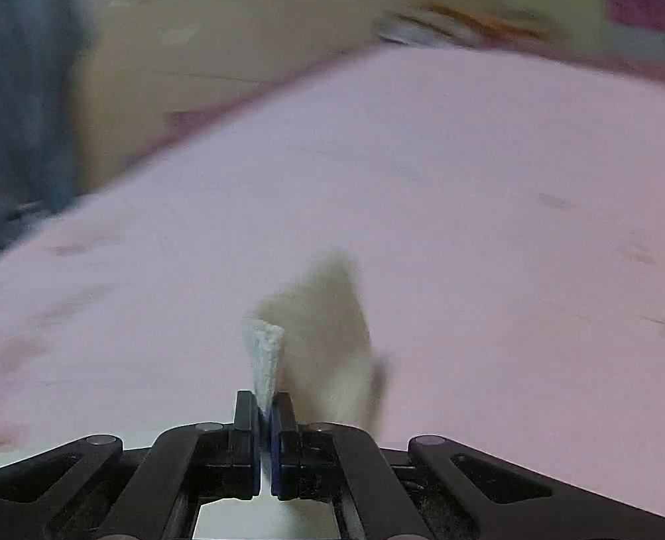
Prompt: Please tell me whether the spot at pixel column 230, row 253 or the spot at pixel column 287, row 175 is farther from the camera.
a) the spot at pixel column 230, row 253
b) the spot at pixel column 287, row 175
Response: b

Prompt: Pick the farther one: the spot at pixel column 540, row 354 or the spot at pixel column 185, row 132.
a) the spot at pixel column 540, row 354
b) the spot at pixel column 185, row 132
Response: b

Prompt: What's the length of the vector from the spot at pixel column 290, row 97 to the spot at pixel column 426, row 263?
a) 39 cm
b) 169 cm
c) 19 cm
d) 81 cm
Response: a

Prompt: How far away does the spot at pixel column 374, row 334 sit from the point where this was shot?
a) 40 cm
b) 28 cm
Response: b

